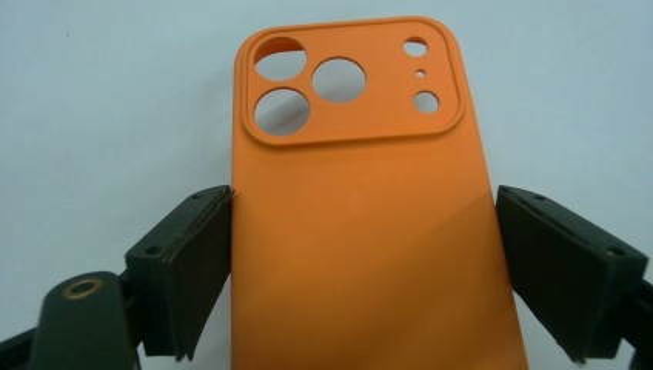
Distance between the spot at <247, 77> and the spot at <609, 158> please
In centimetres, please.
14.9 cm
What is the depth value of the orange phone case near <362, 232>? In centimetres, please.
8.3 cm
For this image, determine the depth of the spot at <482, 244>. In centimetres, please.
8.2 cm
